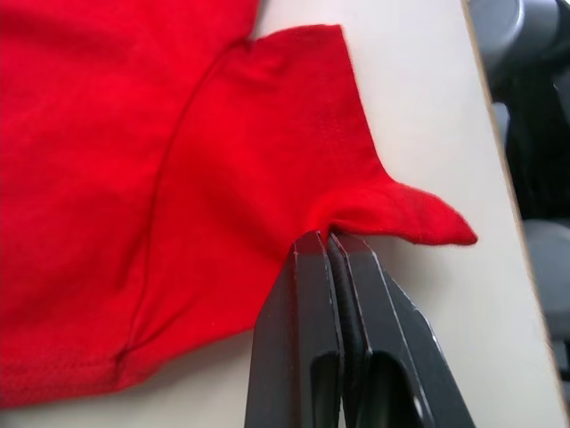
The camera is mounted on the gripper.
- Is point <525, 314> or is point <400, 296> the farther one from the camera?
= point <525, 314>
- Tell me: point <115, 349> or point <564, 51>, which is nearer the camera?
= point <115, 349>
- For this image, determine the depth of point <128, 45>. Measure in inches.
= 5.9
